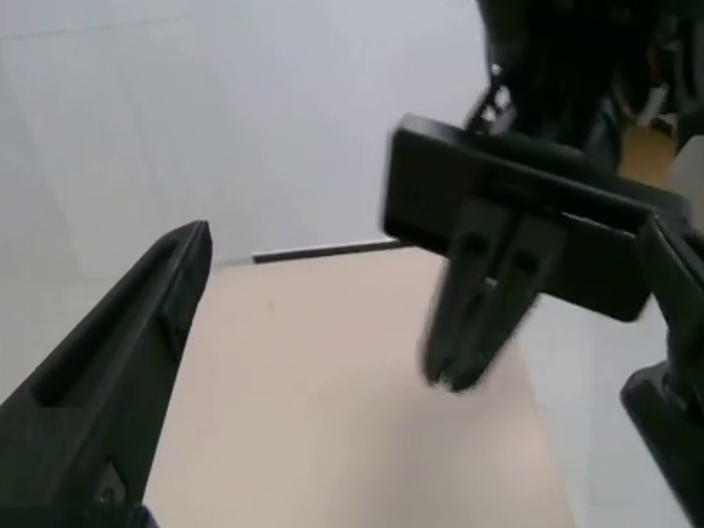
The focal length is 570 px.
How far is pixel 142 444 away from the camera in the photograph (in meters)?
0.092

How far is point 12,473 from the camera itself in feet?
0.227

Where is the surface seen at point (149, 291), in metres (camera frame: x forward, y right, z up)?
(0.102, -0.036, -0.005)

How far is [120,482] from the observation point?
8.4 centimetres

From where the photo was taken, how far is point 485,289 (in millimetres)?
195

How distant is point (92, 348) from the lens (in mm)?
90

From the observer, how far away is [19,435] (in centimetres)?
7.4

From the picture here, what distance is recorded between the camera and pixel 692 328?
0.100 meters

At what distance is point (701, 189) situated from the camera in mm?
395

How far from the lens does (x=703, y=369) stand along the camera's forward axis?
99 mm

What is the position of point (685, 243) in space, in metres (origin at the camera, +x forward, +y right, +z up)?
(0.109, 0.067, 0.004)
